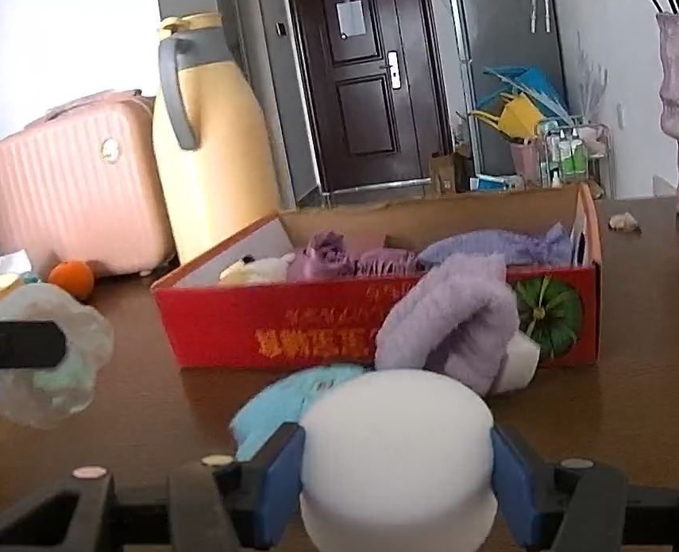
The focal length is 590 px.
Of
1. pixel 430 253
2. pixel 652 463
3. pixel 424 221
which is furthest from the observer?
pixel 424 221

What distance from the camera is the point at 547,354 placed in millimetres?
346

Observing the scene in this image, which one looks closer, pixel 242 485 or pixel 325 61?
pixel 242 485

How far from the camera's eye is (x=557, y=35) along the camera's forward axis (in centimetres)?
275.3

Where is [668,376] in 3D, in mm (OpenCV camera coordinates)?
(196, 60, 311)

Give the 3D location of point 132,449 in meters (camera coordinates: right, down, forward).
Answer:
(-0.137, 0.110, 0.356)

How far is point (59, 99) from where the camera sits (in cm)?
292.4

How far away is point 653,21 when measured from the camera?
4.181ft

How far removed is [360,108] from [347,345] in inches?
180.81

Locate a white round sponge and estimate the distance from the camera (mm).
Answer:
(397, 471), 115 mm

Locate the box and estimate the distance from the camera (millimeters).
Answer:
(318, 336), 398 millimeters

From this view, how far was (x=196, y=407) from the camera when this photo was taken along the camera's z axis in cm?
39.4

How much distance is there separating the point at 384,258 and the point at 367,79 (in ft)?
14.66

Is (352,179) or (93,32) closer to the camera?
(93,32)

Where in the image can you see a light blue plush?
[294, 399]

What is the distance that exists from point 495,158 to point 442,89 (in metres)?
1.75

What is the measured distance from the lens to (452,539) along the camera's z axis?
0.11 m

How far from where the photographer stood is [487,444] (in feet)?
0.39

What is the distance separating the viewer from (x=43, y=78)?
290.3 centimetres

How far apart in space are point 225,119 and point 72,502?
58.8cm
